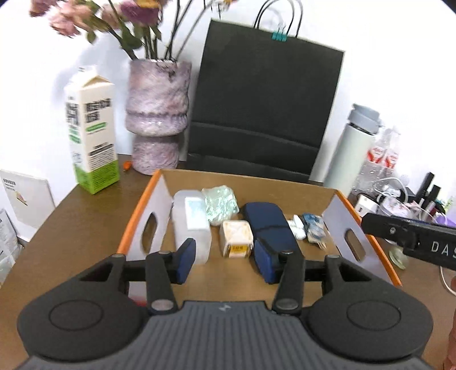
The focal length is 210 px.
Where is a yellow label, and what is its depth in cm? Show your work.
Position in the image: (239, 249)
Opposite edges: (229, 250), (248, 250)
Size in pixels = 248 - 229 = 19 px
Real size ≈ 2.6 cm
Distance from the camera = focal length × real size / size in pixels = 210 × 2.6 / 19 = 28.7 cm
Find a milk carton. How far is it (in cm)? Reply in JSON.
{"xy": [91, 133], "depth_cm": 29.1}
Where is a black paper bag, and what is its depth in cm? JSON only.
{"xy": [264, 108], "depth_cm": 35.4}
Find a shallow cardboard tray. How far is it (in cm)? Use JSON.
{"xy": [336, 199], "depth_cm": 35.4}
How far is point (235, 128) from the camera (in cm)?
37.5
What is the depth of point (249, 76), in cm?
32.7
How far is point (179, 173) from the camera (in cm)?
32.9
